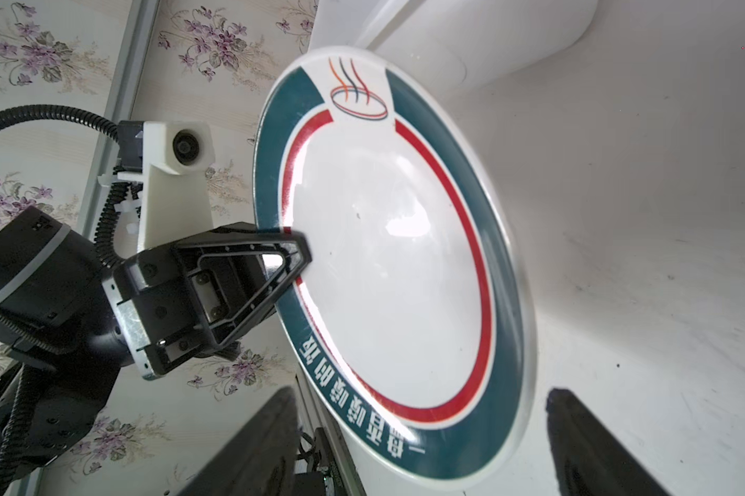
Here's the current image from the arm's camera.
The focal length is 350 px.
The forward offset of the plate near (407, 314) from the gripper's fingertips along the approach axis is 66 mm.
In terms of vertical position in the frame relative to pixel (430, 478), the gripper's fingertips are further up.
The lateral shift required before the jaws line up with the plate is 5 mm to the left.
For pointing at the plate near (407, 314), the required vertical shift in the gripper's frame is down.
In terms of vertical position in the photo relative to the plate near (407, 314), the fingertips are further down.
